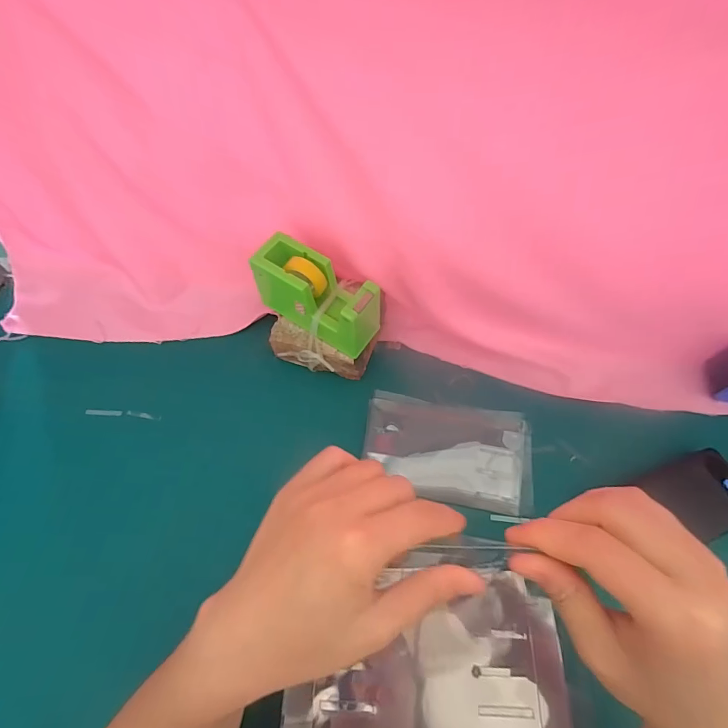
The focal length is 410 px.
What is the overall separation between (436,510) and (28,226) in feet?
1.90

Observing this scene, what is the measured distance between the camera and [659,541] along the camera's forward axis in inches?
6.77

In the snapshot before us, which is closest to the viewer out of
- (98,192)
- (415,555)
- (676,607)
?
(676,607)

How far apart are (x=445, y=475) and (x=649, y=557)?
0.26 m

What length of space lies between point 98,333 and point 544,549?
541 mm

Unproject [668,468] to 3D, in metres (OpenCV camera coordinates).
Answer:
(0.317, 0.109, 0.422)

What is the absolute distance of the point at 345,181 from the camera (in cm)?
36.9

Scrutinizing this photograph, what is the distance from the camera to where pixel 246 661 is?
0.17 meters

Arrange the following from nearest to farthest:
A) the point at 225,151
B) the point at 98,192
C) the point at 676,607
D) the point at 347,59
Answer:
the point at 676,607 < the point at 347,59 < the point at 225,151 < the point at 98,192

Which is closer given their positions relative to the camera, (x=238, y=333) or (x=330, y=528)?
(x=330, y=528)

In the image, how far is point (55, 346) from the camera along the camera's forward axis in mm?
510

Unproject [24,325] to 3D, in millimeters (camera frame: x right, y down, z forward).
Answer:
(-432, -49, 518)

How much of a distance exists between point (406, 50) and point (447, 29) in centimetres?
3.1

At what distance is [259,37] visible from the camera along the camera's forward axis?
1.020 ft

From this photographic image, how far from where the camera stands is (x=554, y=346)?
471 mm

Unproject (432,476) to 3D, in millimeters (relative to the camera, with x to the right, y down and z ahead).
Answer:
(72, 117, 423)

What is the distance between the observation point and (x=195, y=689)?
18.7 centimetres

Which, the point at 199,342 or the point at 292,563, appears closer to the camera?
the point at 292,563

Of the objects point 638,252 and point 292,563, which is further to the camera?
point 638,252

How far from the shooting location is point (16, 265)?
1.723 ft

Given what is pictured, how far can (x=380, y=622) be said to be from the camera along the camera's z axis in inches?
6.85

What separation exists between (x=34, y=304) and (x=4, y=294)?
0.08 m

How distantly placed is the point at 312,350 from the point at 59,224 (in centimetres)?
34.2
